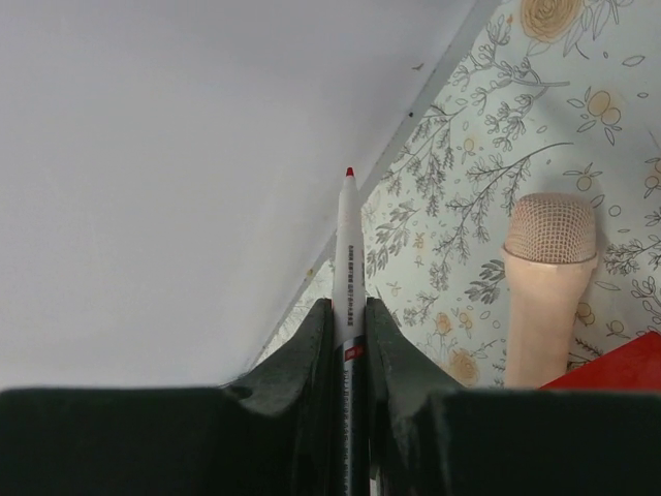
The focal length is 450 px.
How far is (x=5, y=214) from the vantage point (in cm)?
30.9

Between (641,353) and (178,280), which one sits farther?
(178,280)

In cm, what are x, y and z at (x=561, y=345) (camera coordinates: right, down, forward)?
(13.0, 5.5, 24.3)

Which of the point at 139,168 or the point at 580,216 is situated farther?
the point at 139,168

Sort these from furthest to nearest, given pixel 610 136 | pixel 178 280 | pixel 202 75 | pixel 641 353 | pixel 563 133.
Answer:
pixel 178 280 > pixel 202 75 > pixel 563 133 > pixel 610 136 > pixel 641 353

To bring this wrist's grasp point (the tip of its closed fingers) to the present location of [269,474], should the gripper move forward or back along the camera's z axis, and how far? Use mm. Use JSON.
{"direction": "back", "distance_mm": 96}

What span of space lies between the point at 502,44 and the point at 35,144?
289 mm

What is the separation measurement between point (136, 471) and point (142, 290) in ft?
1.554

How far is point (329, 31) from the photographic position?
0.915 feet

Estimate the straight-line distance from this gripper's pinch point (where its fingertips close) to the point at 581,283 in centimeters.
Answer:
14.6

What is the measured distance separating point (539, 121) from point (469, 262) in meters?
0.112

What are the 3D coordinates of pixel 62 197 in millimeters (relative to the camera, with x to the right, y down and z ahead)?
(-184, -34, 316)

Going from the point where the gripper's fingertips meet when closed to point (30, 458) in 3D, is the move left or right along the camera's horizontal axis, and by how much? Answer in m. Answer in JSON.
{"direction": "left", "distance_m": 0.028}

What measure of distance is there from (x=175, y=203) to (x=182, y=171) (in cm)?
3.9

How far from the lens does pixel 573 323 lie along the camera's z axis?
24.5cm

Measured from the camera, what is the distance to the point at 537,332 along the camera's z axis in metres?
0.242

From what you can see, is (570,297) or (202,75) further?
(202,75)

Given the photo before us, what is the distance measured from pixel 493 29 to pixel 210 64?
17.8 centimetres

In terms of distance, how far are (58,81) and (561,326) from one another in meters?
0.300

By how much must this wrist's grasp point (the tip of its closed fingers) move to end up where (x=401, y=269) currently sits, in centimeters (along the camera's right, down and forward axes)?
(5.8, -0.1, 25.3)

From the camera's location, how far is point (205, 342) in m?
0.680

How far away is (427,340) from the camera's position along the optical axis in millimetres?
385

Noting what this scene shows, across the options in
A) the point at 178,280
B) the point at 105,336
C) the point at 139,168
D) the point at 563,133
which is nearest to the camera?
the point at 563,133

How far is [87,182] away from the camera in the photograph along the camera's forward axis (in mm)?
312

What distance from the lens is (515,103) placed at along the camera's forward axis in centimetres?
27.2

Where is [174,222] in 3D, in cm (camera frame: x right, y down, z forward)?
(-13.3, -2.1, 38.8)

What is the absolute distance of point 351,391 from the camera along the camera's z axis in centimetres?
10.6
